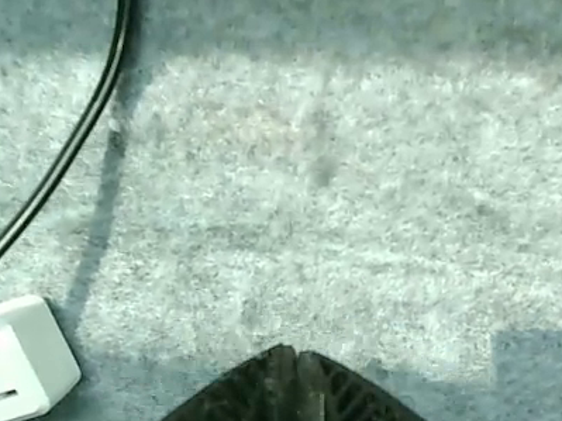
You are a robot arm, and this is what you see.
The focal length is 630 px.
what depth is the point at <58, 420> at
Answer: 20cm
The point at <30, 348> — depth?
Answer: 17cm
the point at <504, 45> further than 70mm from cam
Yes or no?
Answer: Yes
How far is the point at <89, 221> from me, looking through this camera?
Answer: 18cm
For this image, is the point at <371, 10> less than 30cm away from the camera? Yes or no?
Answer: Yes
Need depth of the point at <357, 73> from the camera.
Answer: 17cm
